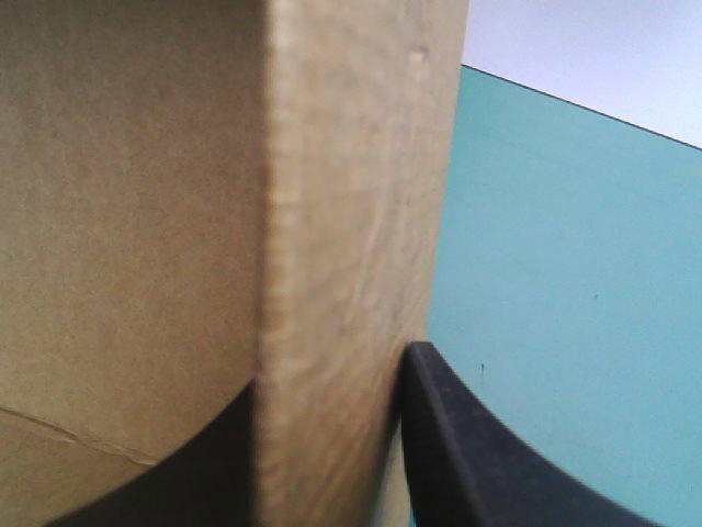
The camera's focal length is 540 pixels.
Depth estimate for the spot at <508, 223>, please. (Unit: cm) Estimated at 38.2 centimeters.
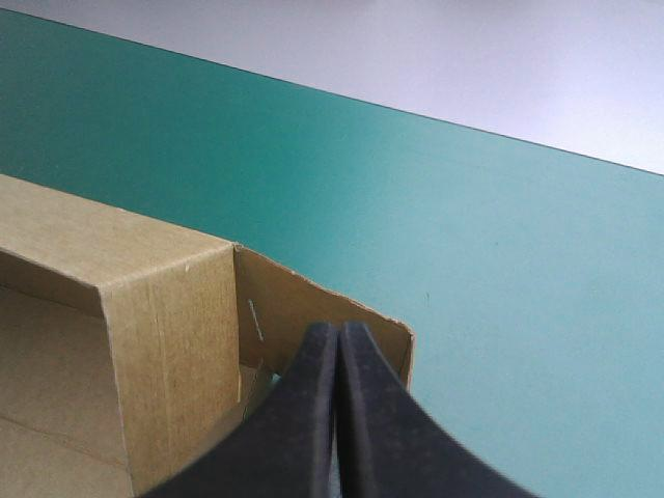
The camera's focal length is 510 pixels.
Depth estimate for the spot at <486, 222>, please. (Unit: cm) Estimated at 50.2 centimeters.
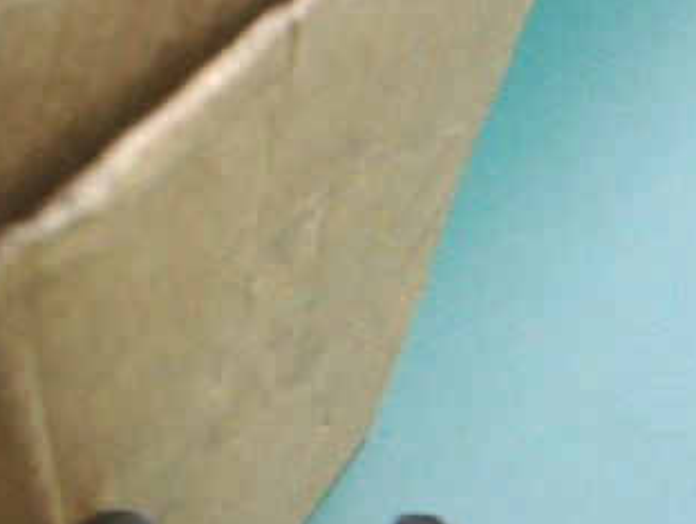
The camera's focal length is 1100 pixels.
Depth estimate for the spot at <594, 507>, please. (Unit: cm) Estimated at 27.3 centimeters.
